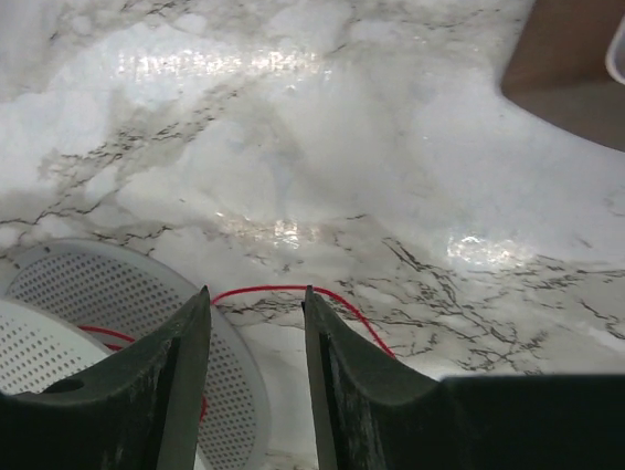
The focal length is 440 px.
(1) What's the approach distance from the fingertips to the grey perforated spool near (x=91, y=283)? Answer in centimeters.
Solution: 6.4 cm
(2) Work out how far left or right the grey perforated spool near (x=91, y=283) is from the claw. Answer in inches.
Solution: 3.9 in left
